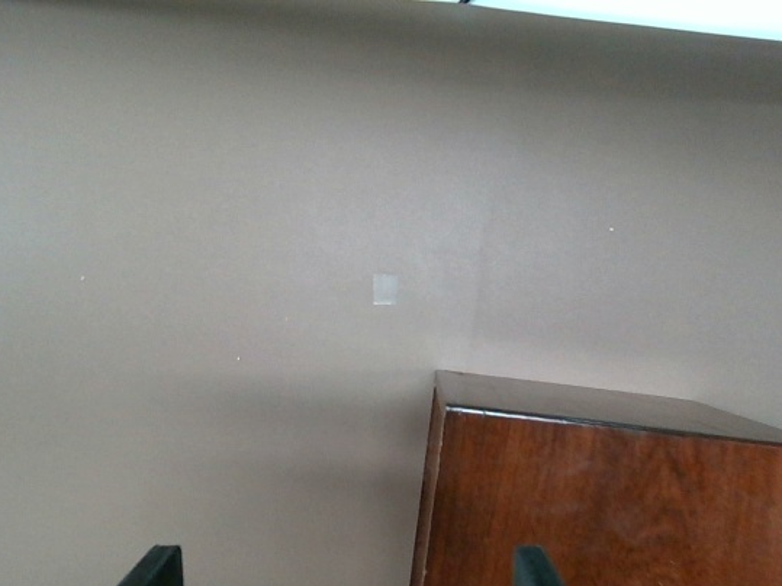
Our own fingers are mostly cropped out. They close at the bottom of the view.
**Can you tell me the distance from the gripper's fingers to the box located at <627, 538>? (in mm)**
around 264 millimeters

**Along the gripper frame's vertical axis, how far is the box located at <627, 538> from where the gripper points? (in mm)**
down by 74 millimeters

